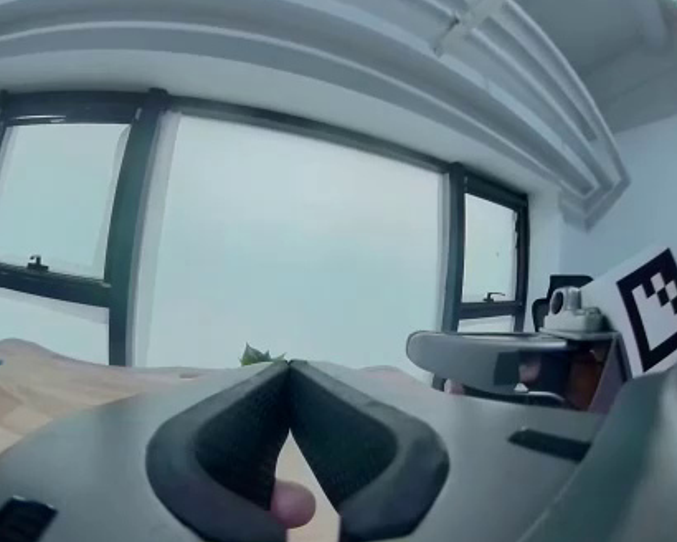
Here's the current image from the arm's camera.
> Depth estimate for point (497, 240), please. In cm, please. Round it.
175 cm
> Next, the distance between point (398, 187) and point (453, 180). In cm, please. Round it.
40 cm
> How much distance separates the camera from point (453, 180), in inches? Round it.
58 in
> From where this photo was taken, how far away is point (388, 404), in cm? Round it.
7 cm
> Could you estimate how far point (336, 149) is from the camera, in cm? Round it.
118 cm
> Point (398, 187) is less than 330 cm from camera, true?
Yes
